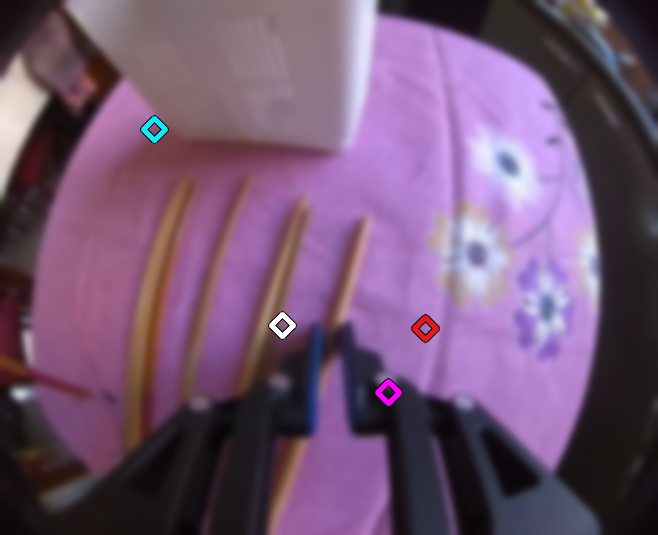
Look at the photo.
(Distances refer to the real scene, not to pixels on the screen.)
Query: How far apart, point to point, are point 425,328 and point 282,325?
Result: 77 millimetres
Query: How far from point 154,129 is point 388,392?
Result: 255 millimetres
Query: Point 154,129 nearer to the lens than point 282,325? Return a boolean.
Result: false
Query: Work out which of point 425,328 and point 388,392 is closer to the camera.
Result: point 388,392
